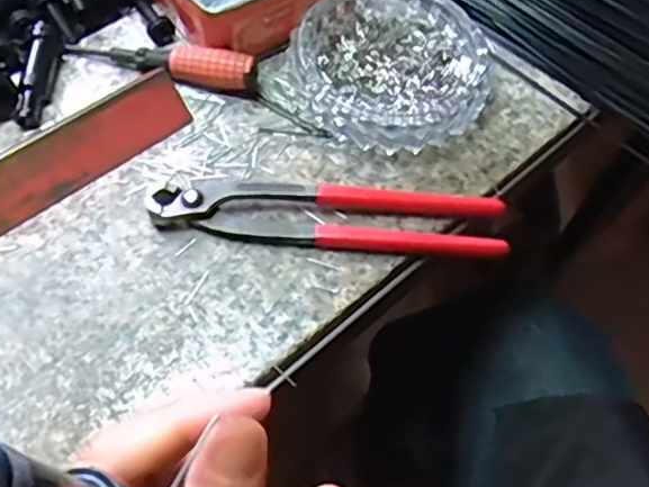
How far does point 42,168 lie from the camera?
38.5 centimetres

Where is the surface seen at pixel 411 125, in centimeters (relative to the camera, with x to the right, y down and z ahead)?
(5.1, -7.0, 40.6)

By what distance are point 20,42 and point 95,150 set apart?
114 millimetres

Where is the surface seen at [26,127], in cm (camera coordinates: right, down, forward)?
(-18.2, -7.1, 41.6)

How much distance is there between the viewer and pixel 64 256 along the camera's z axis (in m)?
0.375

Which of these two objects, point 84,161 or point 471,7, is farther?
point 471,7

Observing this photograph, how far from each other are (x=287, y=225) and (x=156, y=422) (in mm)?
224

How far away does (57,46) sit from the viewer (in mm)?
442

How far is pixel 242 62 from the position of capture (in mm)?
421

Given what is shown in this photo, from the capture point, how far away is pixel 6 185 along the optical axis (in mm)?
376

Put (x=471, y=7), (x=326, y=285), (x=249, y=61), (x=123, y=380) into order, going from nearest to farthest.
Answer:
(x=123, y=380)
(x=326, y=285)
(x=249, y=61)
(x=471, y=7)

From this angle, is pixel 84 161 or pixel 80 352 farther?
pixel 84 161

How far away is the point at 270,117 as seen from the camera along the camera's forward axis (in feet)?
1.419

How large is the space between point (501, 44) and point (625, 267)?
930 mm

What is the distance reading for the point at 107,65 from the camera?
1.478 ft

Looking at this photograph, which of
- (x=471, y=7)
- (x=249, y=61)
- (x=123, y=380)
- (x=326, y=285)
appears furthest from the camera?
(x=471, y=7)

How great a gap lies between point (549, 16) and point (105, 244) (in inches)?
13.72

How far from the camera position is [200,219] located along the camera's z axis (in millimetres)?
384

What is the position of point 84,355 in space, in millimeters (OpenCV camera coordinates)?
(-122, 57, 347)

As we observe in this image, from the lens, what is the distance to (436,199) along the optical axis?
1.305ft

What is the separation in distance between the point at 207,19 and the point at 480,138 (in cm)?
18.5

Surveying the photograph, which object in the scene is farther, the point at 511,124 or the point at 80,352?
the point at 511,124

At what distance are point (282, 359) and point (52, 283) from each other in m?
0.131
